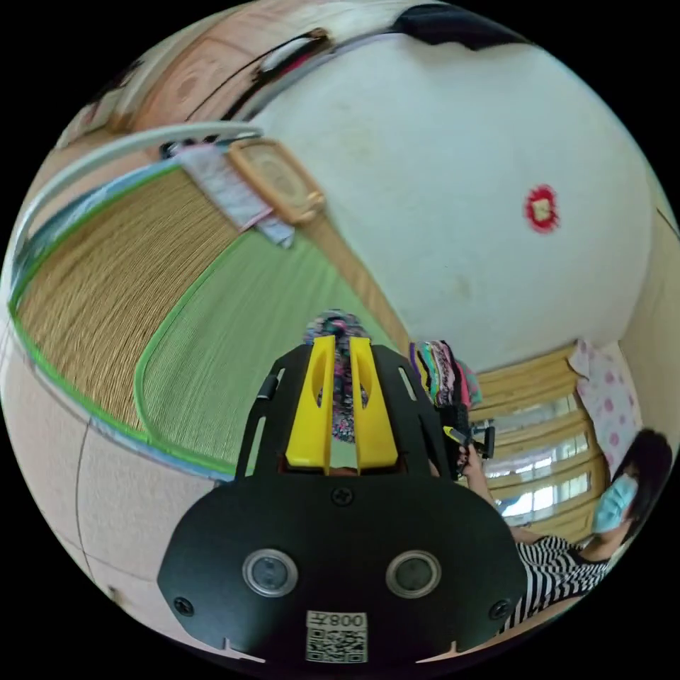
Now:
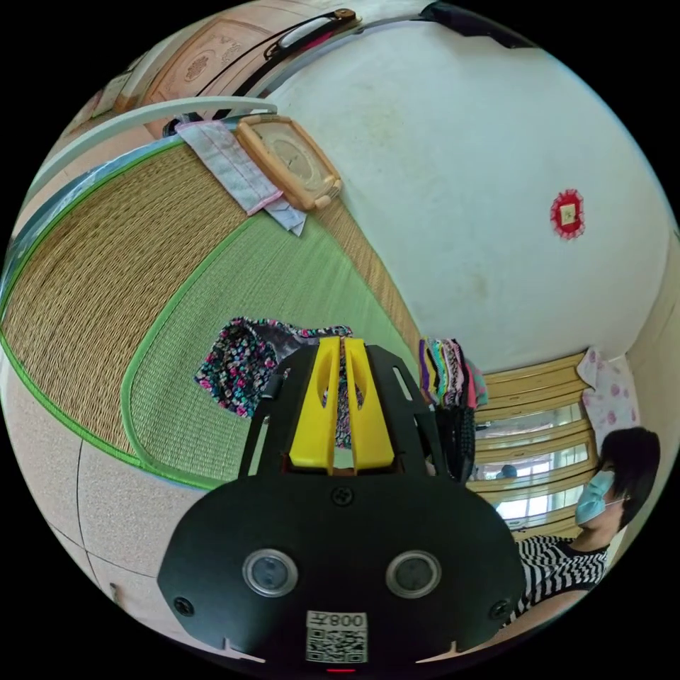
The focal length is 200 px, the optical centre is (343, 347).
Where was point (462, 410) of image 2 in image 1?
[456, 407]
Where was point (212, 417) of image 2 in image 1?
[215, 402]
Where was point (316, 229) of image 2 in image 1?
[303, 241]
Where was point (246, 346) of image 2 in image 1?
moved
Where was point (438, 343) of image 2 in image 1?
[428, 344]
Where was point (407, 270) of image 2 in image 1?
[392, 276]
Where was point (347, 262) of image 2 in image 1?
[333, 271]
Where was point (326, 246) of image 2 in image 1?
[313, 257]
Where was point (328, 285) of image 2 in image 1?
[316, 291]
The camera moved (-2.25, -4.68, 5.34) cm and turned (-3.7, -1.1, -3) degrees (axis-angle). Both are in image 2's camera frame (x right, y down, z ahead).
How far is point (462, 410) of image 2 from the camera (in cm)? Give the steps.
In image 1: (456, 407)
Lens distortion: too large to triangulate
Estimated depth: about 103.7 cm
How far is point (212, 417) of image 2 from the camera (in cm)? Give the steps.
In image 1: (215, 402)
Lens distortion: too large to triangulate
Estimated depth: about 27.3 cm
